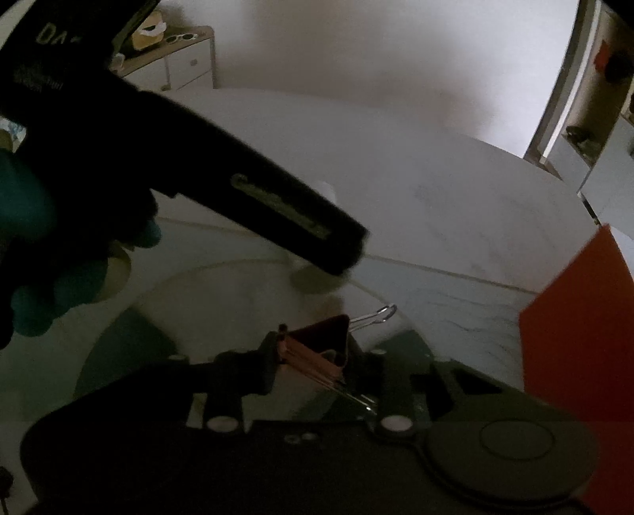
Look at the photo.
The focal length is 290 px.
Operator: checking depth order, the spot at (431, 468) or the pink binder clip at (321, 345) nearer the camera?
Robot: spot at (431, 468)
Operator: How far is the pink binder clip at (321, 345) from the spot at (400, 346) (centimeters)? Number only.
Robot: 7.4
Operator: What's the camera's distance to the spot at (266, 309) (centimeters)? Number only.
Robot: 18.7
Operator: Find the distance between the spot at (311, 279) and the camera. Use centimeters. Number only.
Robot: 20.3
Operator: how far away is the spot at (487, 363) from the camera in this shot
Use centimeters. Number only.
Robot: 17.1
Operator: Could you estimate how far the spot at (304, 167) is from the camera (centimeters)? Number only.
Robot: 28.1
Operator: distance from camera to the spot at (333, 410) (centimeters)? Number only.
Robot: 15.0
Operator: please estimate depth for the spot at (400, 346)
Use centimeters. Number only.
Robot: 17.7
